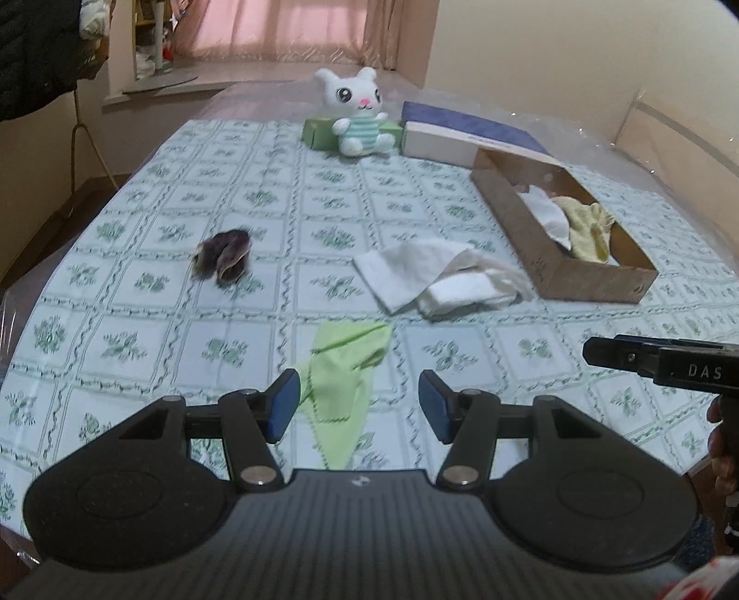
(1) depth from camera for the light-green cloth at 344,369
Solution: About 0.259 m.
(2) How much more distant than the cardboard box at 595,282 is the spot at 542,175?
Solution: Approximately 0.246 m.
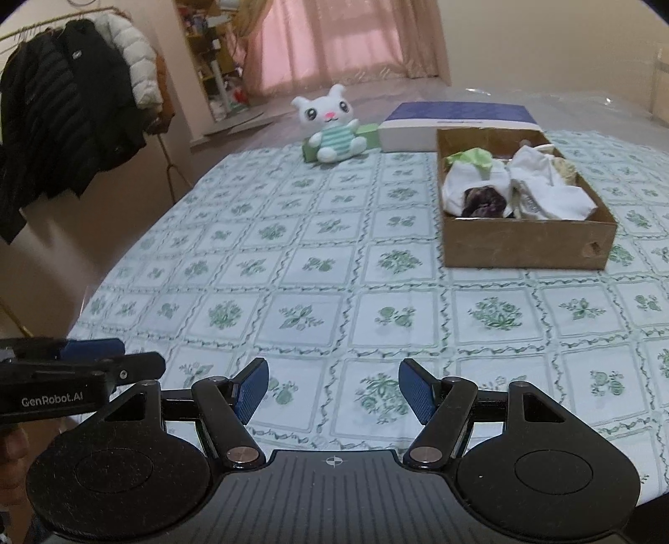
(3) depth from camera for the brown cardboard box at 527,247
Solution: About 0.290 m.
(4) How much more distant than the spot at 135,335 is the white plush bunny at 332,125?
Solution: Approximately 0.235 m.
